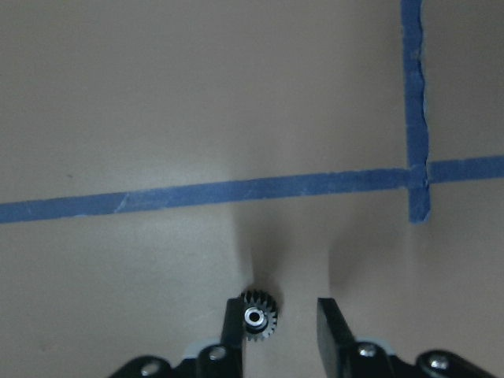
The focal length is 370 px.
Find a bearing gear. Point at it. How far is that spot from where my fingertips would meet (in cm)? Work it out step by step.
Where the fingertips would meet: at (280, 320), depth: about 16.0 cm
Bearing gear: at (260, 313), depth: about 17.5 cm
Ahead = object depth - fingertip depth = 17.5 - 16.0 = 1.5 cm
Right of the fingertips: about -0.9 cm
Down from the fingertips: about 0.2 cm
Straight-line distance = sqrt(ahead^2 + right^2 + down^2) = sqrt(1.5^2 + (-0.9)^2 + 0.2^2) = 1.8 cm
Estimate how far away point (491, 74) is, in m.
0.161
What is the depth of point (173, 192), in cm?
17.6
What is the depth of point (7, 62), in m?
0.173
